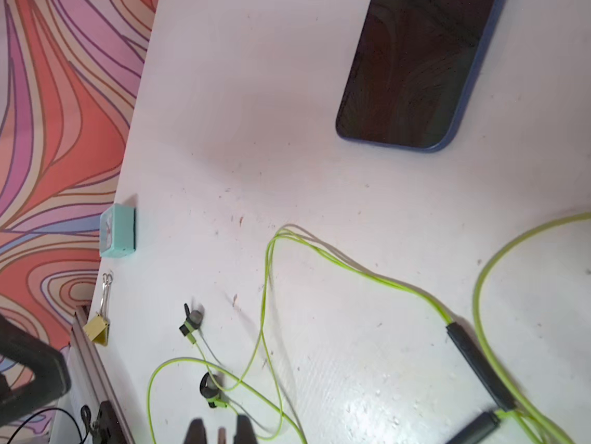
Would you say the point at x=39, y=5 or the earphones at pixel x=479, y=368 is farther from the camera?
The point at x=39, y=5.
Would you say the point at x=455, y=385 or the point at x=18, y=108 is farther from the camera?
The point at x=18, y=108.
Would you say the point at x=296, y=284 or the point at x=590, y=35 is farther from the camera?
The point at x=296, y=284.
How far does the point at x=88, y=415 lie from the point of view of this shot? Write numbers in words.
Four hundred thirty-six millimetres.
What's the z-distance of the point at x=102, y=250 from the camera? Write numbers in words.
Four hundred thirty-eight millimetres.
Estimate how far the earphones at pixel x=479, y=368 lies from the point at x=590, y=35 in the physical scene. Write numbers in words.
One hundred thirty-eight millimetres.
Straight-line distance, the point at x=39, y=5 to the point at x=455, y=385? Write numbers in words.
Six hundred two millimetres.
